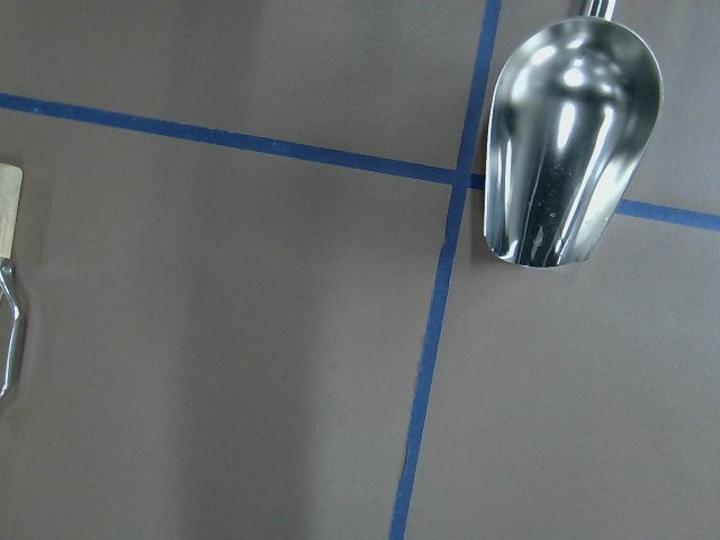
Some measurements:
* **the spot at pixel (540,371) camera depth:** 349 mm
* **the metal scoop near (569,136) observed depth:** 311 mm
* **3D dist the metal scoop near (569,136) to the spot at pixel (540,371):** 153 mm
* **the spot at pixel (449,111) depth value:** 346 mm
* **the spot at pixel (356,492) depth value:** 352 mm
